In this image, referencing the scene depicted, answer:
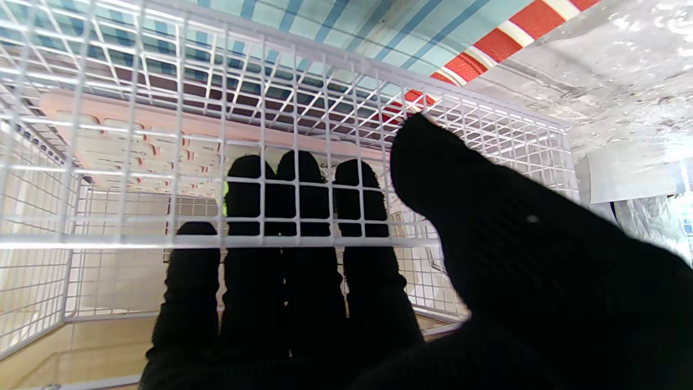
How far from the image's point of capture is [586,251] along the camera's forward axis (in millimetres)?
45

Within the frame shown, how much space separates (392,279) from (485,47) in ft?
0.42

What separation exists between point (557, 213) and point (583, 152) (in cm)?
33.1

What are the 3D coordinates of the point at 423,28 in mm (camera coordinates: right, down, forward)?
(42, -81, 140)

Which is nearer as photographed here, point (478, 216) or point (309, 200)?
point (478, 216)

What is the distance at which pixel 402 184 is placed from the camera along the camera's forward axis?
0.236 ft

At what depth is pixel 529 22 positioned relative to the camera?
0.435 feet

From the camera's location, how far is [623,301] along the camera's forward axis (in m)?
0.04

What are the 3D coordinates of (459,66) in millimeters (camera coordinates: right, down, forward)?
(70, -73, 164)

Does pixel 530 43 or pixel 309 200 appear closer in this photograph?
pixel 309 200

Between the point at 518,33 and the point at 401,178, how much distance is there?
4.82 inches

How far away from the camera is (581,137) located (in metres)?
0.26

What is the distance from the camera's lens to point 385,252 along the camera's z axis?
0.11m

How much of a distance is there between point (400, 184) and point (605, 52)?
161mm

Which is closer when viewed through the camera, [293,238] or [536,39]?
[293,238]

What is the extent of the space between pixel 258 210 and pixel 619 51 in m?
0.20

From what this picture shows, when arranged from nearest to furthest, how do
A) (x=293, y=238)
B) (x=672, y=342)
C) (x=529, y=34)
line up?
(x=672, y=342) → (x=293, y=238) → (x=529, y=34)

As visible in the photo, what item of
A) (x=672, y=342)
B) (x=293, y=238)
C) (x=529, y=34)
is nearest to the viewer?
(x=672, y=342)

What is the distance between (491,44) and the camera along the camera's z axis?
5.80 inches

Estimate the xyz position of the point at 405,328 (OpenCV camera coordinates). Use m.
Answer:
(0.023, 0.043, 0.097)

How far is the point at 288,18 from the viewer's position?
0.453 feet

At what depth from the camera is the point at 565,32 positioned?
13.6 cm
